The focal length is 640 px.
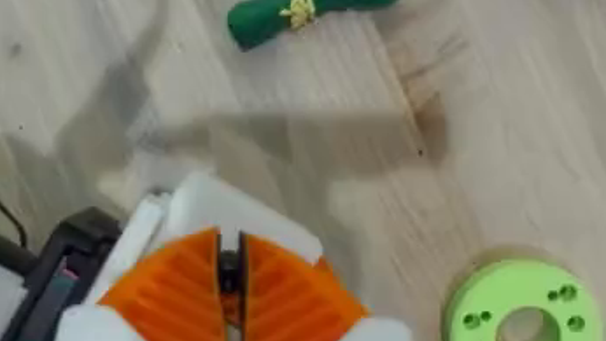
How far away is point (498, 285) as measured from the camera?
0.383 metres

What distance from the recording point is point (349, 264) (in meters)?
0.394

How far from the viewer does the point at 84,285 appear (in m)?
0.187

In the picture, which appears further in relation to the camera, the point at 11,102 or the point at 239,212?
the point at 11,102

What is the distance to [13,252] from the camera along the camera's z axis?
0.662 ft

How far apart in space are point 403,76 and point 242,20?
10.3cm

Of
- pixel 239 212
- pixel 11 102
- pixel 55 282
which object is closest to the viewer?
pixel 55 282

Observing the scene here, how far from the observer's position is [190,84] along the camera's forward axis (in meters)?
0.380

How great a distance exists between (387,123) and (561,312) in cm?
14.9

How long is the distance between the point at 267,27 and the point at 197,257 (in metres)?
0.224

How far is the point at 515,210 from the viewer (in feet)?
1.319

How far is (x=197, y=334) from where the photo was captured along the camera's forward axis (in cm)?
13.7

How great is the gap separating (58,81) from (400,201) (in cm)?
21.7

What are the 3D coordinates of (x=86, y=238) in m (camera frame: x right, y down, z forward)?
(-0.066, 0.021, 0.189)

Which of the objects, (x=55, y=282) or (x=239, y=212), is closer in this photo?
(x=55, y=282)

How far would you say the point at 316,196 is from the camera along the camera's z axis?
1.280 feet

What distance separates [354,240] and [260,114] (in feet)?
0.313

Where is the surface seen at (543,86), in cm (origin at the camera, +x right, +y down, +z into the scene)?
(14.0, -4.9, 40.0)

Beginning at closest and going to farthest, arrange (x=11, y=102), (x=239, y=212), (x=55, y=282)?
(x=55, y=282) → (x=239, y=212) → (x=11, y=102)

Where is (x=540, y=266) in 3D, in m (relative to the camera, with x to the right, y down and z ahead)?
(0.136, 0.057, 0.386)

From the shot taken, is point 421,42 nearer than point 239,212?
No

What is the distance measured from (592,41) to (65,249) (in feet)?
1.103

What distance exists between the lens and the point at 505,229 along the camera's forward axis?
402mm
